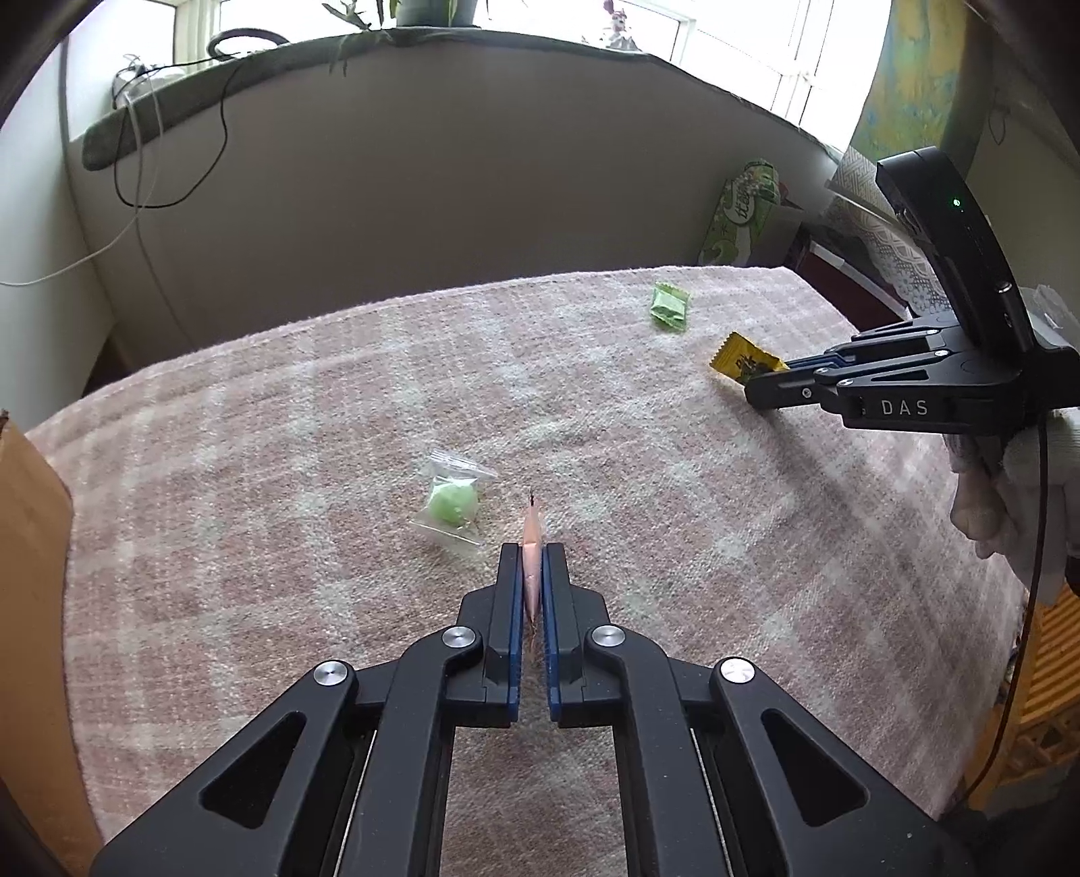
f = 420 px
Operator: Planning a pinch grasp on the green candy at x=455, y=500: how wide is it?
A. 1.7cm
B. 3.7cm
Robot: A. 1.7cm
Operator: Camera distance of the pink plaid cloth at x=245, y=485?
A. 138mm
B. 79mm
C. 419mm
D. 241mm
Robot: A. 138mm
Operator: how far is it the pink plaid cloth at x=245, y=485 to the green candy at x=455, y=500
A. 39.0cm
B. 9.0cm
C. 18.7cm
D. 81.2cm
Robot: B. 9.0cm
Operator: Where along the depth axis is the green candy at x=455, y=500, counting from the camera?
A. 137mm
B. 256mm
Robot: A. 137mm
